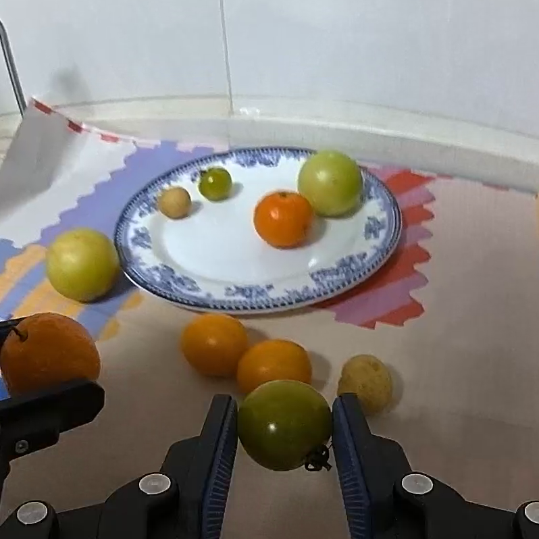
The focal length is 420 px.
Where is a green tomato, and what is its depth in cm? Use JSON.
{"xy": [284, 425], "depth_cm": 11.0}
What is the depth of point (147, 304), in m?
0.260
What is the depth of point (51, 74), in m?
0.433
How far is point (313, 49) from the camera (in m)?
0.330
